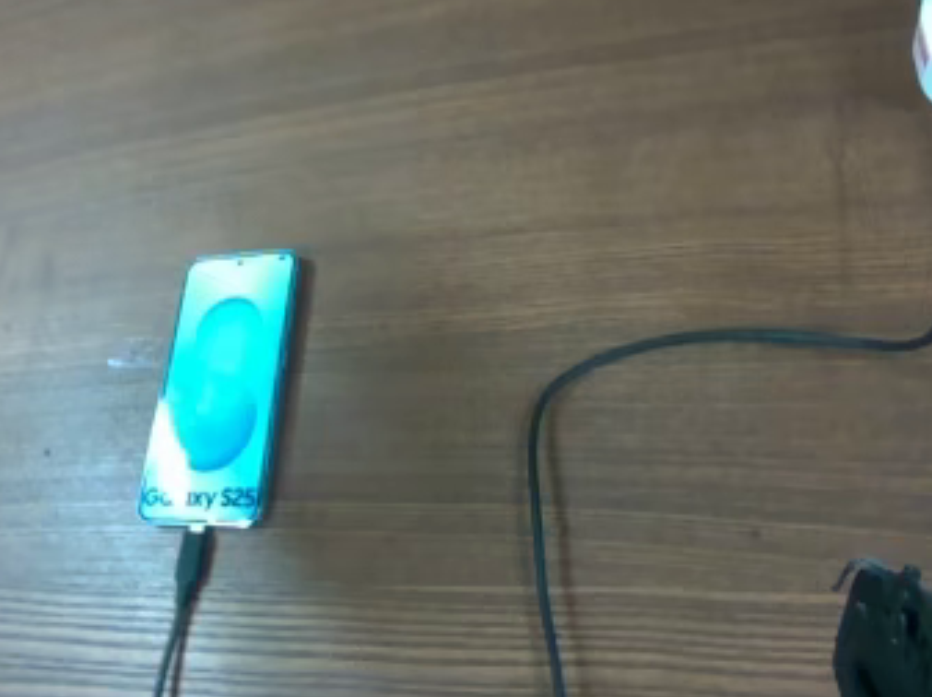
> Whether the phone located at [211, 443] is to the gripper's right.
No.
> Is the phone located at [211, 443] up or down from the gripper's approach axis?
Down.
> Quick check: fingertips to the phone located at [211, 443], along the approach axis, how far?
30.1 cm.
